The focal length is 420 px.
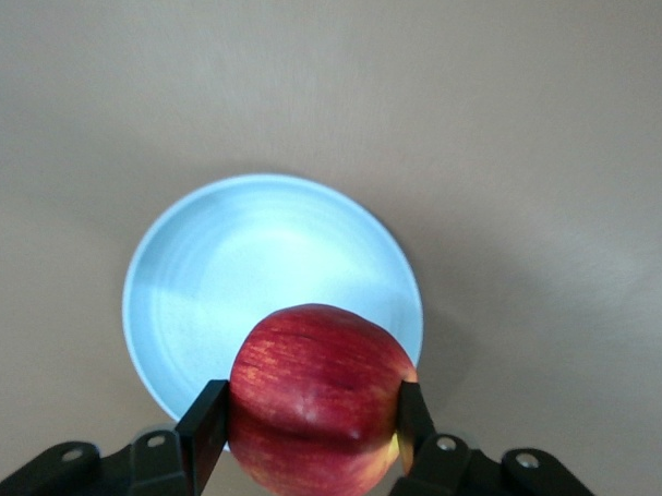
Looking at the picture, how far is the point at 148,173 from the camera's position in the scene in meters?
0.294

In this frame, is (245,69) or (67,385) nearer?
(245,69)

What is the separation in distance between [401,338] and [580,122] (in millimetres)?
182

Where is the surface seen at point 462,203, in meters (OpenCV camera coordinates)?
(0.089, -0.030, 0.283)

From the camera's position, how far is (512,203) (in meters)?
0.281

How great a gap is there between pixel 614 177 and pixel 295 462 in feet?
0.884

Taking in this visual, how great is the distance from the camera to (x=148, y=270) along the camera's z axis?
28.6cm

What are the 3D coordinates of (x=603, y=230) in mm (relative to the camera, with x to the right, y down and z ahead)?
(184, -12, 280)

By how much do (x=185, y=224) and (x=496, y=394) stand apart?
0.253 meters

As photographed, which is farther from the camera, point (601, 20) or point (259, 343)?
point (601, 20)

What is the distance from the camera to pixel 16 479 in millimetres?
98

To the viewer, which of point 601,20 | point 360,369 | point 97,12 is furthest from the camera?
point 97,12

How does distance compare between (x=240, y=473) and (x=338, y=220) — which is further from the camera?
(x=240, y=473)

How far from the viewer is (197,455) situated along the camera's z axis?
4.94 inches

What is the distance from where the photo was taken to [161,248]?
28.3 centimetres

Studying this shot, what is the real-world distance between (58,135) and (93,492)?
269mm

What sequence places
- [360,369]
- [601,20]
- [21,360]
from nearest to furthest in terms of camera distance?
[360,369] → [601,20] → [21,360]

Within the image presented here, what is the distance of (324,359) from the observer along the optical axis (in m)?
0.138

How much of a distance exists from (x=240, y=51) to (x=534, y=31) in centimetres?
18.5

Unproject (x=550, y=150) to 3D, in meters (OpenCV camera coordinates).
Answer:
(0.143, -0.063, 0.273)

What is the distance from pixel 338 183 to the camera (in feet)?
0.938

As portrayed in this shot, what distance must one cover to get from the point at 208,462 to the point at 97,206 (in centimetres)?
23.0

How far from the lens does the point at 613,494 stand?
31.7cm
